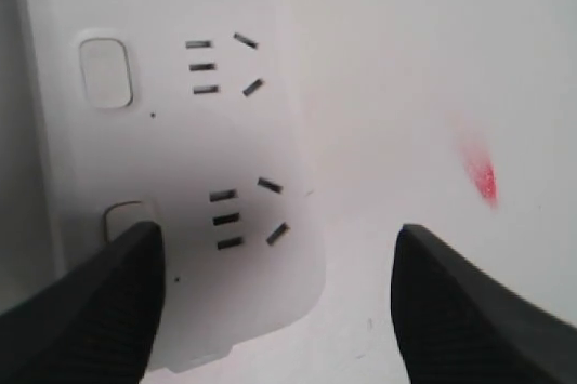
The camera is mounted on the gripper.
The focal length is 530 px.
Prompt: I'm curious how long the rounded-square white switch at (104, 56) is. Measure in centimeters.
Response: 1.7 cm

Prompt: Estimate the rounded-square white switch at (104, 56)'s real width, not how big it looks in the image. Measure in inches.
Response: 0.4 in

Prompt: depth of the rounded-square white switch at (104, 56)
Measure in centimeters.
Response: 13.2 cm

